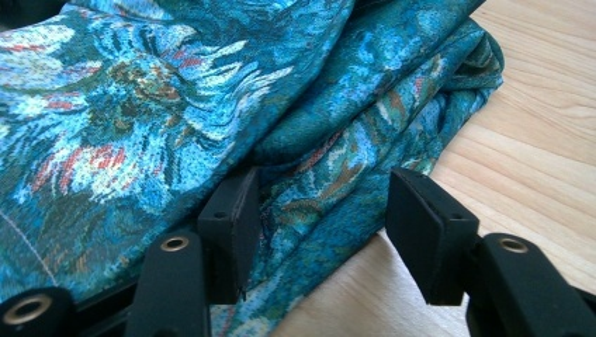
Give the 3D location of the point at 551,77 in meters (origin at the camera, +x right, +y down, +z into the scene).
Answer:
(0.137, -0.049, 0.163)

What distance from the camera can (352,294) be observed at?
0.102m

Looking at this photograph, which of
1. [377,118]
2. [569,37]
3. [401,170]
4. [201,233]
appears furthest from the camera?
[569,37]

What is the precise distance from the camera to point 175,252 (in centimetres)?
6.2

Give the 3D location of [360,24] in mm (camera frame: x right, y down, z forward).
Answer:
(26, -58, 124)

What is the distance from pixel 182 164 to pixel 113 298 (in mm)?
47

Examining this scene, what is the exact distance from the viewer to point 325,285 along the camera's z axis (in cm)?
10.3

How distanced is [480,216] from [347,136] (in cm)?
6.2

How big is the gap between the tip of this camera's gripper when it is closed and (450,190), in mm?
55

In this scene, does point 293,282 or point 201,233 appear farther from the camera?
point 293,282

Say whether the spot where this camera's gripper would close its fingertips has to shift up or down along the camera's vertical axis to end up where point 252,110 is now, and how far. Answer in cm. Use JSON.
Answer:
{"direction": "up", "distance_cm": 2.7}

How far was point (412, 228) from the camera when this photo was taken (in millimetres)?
79

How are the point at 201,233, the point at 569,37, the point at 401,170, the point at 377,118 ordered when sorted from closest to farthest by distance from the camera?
1. the point at 201,233
2. the point at 401,170
3. the point at 377,118
4. the point at 569,37

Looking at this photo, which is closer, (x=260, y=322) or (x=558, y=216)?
(x=260, y=322)

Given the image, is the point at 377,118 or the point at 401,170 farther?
the point at 377,118

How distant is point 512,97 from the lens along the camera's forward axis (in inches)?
6.04

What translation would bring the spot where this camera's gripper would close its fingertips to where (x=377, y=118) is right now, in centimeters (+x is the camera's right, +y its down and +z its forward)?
(2.1, -2.5, 0.1)

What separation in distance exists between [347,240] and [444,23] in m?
0.090

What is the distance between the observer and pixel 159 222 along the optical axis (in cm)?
7.8

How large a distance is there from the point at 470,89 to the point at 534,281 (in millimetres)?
107

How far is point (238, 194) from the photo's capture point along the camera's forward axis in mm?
76

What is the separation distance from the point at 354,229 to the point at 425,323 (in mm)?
37

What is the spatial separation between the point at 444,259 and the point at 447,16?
95 millimetres

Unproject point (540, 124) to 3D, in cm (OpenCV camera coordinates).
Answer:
(11.6, -2.1, 14.5)

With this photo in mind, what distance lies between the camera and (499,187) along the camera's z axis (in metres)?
0.126

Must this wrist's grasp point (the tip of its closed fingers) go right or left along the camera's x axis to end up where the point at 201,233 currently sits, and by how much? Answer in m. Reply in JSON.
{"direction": "left", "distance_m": 0.030}

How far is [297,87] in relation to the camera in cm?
10.6
